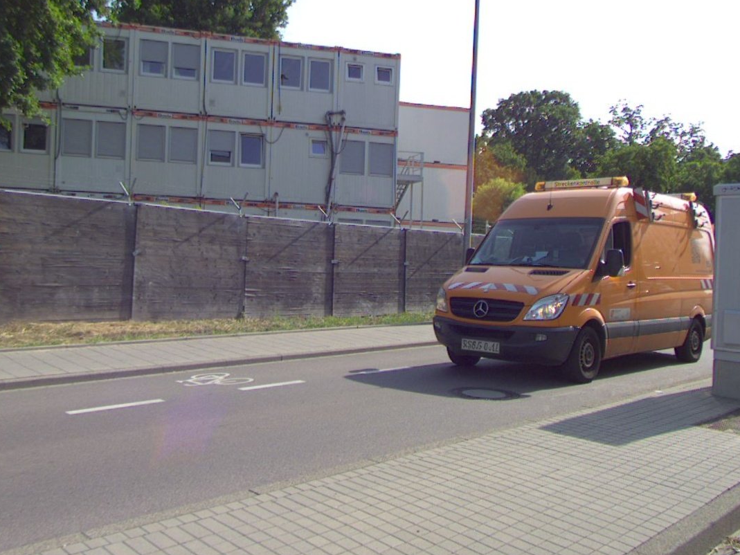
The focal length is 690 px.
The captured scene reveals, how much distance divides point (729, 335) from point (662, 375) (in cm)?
226

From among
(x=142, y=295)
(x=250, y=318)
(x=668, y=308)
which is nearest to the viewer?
(x=668, y=308)

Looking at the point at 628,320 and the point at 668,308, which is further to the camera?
the point at 668,308

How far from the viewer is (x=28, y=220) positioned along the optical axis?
33.6 ft

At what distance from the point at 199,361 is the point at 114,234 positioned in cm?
367

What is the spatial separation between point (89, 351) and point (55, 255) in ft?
8.07

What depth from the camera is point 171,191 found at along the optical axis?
22913 millimetres

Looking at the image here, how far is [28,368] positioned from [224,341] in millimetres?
3440

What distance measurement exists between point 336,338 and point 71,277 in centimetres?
456

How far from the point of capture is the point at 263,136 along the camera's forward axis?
952 inches

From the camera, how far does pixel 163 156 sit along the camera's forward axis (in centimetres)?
2282

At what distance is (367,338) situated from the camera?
1210 centimetres

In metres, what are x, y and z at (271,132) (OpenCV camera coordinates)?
(-3.55, -4.97, 24.08)

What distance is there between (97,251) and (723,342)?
9.00 metres

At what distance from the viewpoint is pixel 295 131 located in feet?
80.2

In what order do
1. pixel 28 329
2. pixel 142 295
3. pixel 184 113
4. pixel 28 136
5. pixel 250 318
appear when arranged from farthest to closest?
pixel 28 136 > pixel 184 113 > pixel 250 318 > pixel 142 295 > pixel 28 329

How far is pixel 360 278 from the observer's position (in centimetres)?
1605

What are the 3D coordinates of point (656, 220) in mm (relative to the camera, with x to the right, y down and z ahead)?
(4096, -806, 10577)

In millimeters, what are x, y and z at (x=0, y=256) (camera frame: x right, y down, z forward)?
(-5664, -304, 9909)

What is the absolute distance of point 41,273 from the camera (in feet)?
34.2

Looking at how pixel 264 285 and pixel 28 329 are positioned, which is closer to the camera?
pixel 28 329

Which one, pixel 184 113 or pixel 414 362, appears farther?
pixel 184 113

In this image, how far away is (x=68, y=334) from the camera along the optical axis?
9949mm
